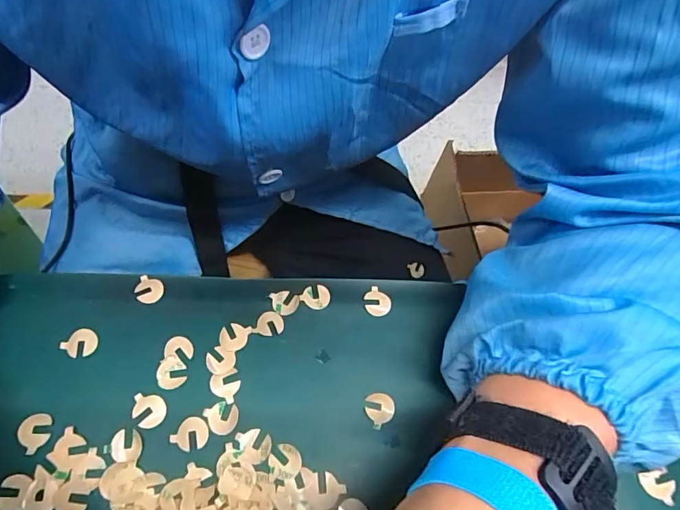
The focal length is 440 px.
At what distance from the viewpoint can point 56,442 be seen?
221mm

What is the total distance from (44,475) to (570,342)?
0.27 meters

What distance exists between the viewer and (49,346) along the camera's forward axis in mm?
245

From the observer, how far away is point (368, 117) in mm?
313

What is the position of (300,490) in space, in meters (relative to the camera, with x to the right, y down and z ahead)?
(-0.022, 0.124, 0.231)

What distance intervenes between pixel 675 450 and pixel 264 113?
27.1 cm

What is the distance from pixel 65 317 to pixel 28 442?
72mm

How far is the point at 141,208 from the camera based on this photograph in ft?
1.45

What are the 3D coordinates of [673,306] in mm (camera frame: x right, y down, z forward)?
(162, 25, 234)

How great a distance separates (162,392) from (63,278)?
0.352ft

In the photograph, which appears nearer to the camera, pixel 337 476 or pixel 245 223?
pixel 337 476

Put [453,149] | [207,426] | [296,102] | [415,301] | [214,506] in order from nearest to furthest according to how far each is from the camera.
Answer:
[214,506]
[207,426]
[296,102]
[415,301]
[453,149]

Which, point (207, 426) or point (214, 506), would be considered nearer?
point (214, 506)

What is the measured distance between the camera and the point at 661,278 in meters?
0.24

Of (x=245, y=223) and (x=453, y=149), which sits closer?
(x=245, y=223)

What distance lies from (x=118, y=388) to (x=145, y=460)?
1.70 inches

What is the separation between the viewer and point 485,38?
26.2cm

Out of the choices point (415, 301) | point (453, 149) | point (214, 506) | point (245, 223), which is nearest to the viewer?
point (214, 506)

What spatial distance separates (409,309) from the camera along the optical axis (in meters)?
0.29

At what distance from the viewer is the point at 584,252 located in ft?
0.86

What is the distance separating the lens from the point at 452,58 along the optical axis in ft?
0.91

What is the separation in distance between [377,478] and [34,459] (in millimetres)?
182

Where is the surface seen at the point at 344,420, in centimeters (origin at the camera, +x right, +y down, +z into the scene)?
(0.1, 9.5, 25.4)
